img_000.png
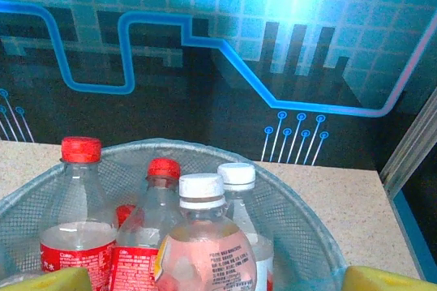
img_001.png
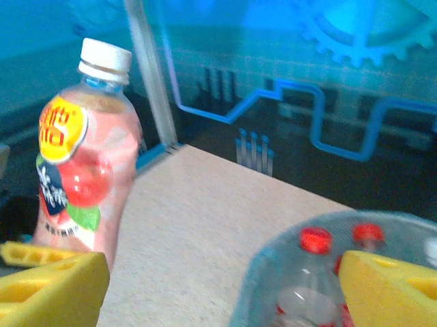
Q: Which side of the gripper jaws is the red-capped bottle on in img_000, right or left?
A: left
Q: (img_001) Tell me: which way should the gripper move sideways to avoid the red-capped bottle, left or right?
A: left
